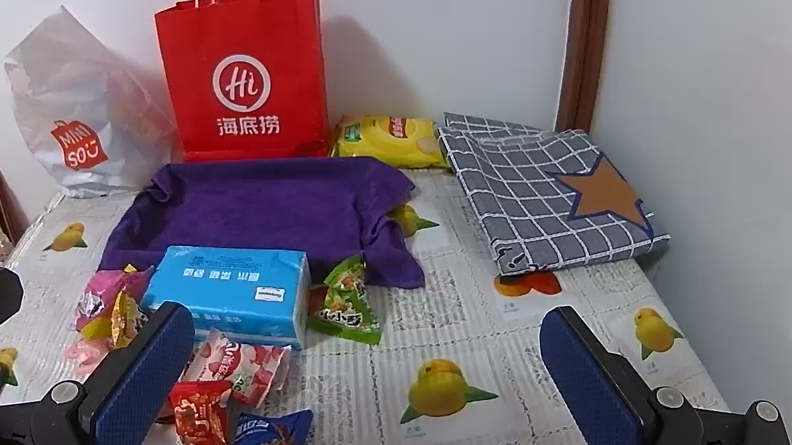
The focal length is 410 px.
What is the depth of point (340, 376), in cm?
33.8
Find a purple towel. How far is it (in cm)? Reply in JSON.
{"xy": [320, 207], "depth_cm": 53.8}
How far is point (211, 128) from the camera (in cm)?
56.4
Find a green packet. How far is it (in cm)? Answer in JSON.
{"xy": [346, 314], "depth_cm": 36.3}
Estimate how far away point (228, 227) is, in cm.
50.7
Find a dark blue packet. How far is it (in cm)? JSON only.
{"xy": [261, 440], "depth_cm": 26.1}
